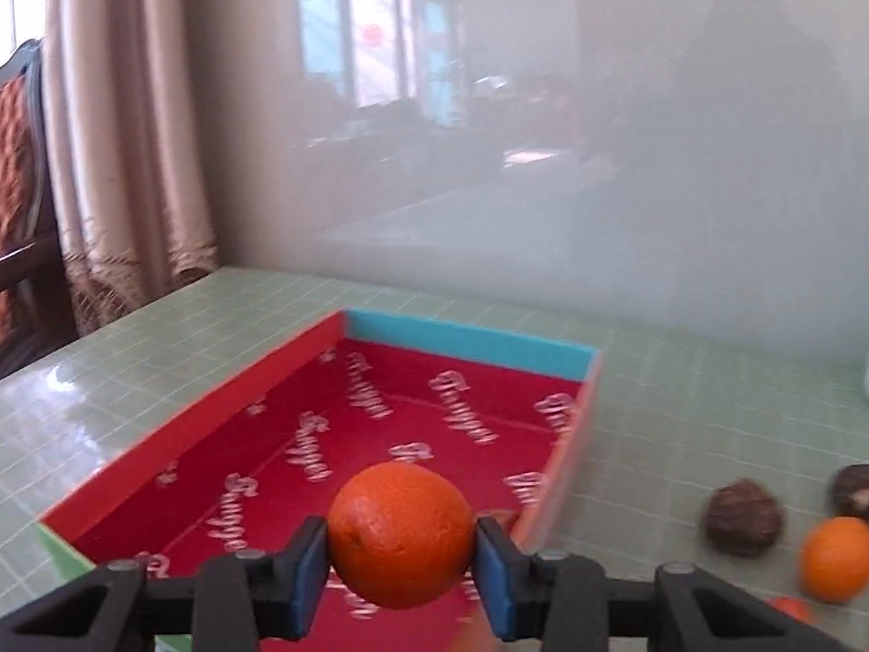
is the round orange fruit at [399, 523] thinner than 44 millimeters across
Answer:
yes
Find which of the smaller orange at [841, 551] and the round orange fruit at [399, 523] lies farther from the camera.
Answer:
the smaller orange
